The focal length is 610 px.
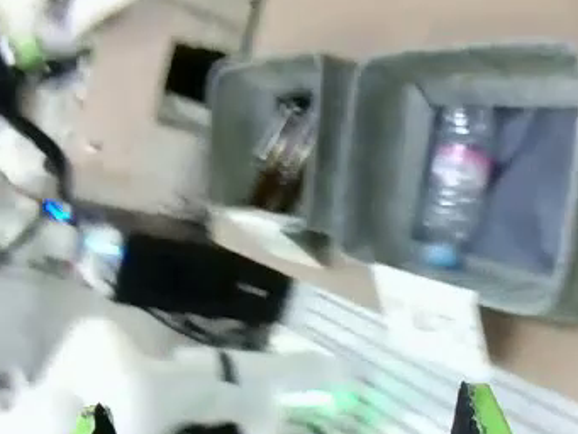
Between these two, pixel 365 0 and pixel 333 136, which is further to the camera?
pixel 365 0

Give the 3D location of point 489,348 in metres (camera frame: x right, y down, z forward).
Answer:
(0.199, 0.128, 0.582)

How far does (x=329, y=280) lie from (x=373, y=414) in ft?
0.764

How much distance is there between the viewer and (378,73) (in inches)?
25.98

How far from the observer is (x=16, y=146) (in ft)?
2.426

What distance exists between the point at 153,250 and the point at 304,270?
1.115 m

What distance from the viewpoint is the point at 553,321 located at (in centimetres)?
52.5

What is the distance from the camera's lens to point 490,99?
0.617m

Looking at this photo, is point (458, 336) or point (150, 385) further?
point (150, 385)

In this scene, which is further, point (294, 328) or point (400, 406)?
point (294, 328)

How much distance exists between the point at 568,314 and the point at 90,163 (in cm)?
207.7

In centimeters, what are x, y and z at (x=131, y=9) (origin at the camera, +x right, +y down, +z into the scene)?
(-61.2, -82.6, 230.0)

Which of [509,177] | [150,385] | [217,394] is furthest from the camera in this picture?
[217,394]

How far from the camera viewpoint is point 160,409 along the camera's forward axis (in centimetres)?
82.2

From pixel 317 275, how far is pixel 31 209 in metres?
0.407

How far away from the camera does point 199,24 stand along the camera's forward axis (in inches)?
123.68

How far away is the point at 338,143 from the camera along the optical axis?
723 mm

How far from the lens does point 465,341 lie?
53.9cm

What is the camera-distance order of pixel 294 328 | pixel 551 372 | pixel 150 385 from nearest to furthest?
1. pixel 551 372
2. pixel 150 385
3. pixel 294 328

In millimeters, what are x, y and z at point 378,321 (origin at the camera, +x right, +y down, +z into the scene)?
(136, 156, 919)

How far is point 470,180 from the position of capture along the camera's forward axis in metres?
0.631

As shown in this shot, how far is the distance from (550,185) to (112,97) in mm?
1951

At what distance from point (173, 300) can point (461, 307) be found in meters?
1.492
